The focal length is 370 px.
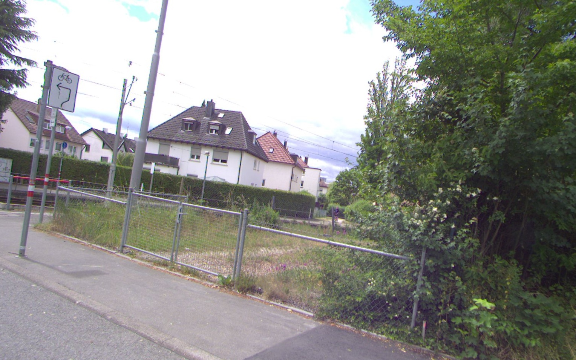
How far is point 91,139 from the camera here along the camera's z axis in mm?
71059

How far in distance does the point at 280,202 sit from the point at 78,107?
27.1 metres

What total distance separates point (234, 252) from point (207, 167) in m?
33.4

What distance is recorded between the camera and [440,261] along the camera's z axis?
4.02m

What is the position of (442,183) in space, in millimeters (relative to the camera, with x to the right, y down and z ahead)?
(1865, 34, 4396)

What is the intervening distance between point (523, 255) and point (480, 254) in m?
1.58

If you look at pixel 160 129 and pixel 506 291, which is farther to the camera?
pixel 160 129

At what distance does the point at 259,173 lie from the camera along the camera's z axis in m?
47.9

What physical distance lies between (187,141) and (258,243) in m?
33.2

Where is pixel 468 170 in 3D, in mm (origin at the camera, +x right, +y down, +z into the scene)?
(2179, -111, 4373)

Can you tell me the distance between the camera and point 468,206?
4.09 metres

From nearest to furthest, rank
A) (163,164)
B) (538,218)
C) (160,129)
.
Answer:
(538,218) < (163,164) < (160,129)

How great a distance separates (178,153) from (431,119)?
39.7 m

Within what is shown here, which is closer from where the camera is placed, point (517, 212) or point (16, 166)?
point (517, 212)

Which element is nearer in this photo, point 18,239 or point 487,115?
point 487,115

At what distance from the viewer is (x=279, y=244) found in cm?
1108

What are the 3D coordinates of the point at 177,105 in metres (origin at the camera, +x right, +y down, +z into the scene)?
(-5.35, -3.49, 18.70)

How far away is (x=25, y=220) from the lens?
10.4m

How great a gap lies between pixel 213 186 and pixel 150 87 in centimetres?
1700

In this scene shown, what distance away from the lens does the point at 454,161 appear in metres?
4.57

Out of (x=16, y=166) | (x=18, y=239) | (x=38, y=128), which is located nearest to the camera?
(x=18, y=239)

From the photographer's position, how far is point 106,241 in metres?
7.78

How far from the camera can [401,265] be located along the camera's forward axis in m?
4.62
